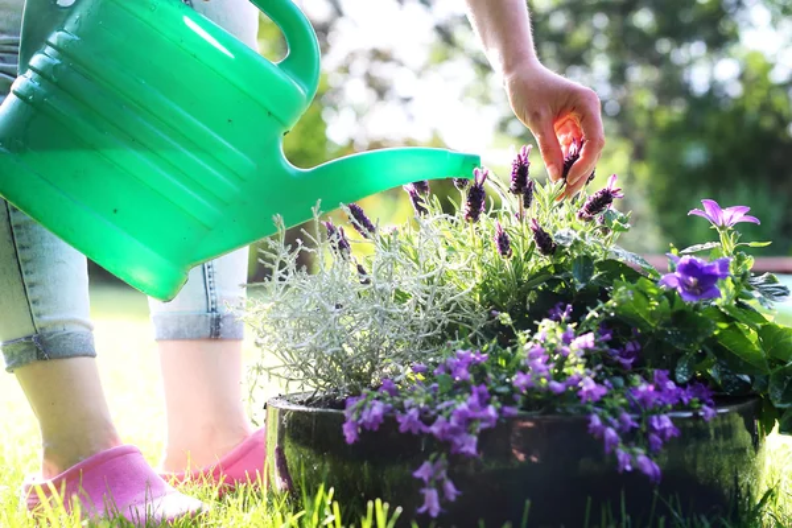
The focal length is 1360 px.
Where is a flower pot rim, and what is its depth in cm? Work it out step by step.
Position in the image: (721, 408)
Opposite edges: (269, 404), (753, 404)
Size in pixels = 753 - 269 = 484 px
Actual size ≈ 42.6 cm
Distance from the camera = focal length * actual size / size in pixels = 1360 * 42.6 / 484 = 119.7 cm
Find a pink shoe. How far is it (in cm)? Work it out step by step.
Position in the image: (114, 490)
Opposite edges: (25, 482), (206, 507)
Size in pixels = sqrt((206 - 25)^2 + (507 - 482)^2) = 183 px
Actual size ≈ 18.0 cm
Distance from the camera = focal length * actual size / size in pixels = 1360 * 18.0 / 183 = 133.8 cm
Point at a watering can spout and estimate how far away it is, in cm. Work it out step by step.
Position in the image: (383, 172)
Opposite edges: (302, 184), (478, 156)
Size in pixels = sqrt((478 - 302)^2 + (184 - 156)^2) = 178 px
Actual size ≈ 15.7 cm
Distance from the camera = focal length * actual size / size in pixels = 1360 * 15.7 / 178 = 120.0 cm
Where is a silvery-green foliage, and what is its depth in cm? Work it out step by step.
Position in the image: (362, 308)
Opposite edges: (254, 331), (473, 281)
Size in pixels = sqrt((473 - 254)^2 + (331 - 281)^2) = 225 px
Actual size ≈ 21.1 cm
Distance from the camera = focal length * actual size / size in pixels = 1360 * 21.1 / 225 = 127.5 cm
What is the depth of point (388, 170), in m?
1.197
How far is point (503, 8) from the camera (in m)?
1.409
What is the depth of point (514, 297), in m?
1.295
